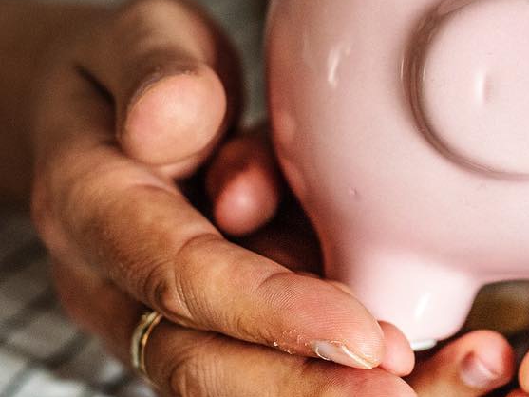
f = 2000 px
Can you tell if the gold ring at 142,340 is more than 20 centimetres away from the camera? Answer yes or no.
yes
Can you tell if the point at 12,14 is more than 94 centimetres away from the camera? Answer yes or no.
no
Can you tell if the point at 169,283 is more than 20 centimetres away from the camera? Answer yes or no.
yes
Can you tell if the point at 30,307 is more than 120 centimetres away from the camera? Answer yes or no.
no
